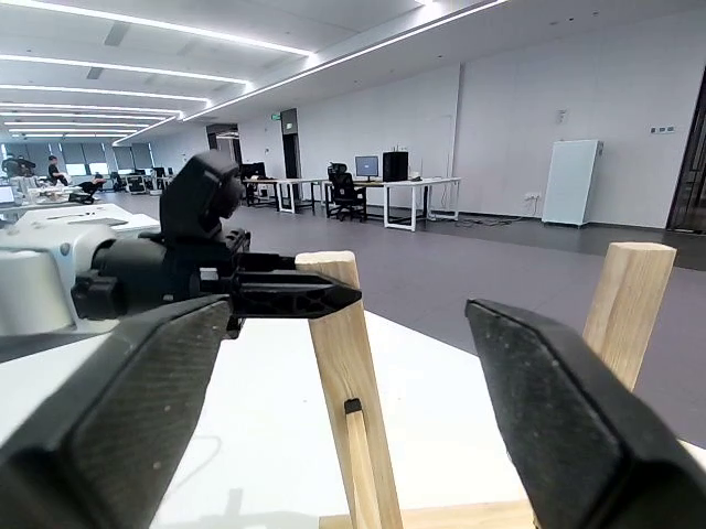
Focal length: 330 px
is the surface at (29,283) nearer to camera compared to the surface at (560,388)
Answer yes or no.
no
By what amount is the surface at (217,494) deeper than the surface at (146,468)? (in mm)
250mm
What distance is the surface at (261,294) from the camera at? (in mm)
186mm
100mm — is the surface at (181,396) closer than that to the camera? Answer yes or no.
yes
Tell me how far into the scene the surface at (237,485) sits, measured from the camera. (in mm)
318mm
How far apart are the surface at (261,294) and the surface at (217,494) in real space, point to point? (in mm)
238mm
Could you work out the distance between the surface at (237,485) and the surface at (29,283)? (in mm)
245mm
